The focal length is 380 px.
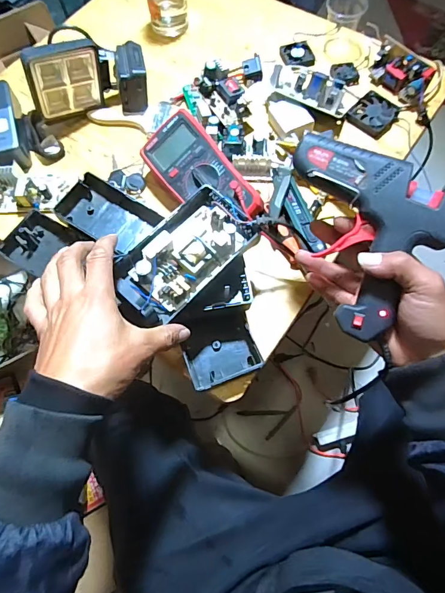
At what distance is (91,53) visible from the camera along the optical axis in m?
0.549

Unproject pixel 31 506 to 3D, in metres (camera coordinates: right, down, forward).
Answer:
(-0.125, 0.137, 0.249)

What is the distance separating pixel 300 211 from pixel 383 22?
4.792ft

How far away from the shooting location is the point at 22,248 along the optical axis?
528 mm

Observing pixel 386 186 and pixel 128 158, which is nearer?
pixel 386 186

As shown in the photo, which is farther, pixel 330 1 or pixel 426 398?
pixel 330 1

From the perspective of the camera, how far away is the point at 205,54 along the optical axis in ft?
2.221

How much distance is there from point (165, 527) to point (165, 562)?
38mm

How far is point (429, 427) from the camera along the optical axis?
0.344m

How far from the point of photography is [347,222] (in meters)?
0.374

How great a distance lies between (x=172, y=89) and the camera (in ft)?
2.079

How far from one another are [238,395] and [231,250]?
0.172 meters

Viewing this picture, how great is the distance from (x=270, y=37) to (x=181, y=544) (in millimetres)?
795

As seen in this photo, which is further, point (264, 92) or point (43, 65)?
point (264, 92)

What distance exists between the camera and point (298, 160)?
36.8 cm

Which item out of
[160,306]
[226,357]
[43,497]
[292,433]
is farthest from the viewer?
[292,433]

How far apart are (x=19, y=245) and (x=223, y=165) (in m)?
0.302

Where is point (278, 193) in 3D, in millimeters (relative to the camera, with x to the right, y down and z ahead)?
(75, -138, 514)

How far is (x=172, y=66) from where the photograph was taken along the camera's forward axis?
2.170ft

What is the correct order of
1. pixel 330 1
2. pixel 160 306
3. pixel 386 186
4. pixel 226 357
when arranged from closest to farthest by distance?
pixel 386 186
pixel 160 306
pixel 226 357
pixel 330 1

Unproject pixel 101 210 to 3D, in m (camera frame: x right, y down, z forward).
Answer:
(-0.171, -0.122, 0.538)

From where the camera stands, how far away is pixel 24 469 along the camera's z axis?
0.812 feet

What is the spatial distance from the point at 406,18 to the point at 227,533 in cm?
182.4
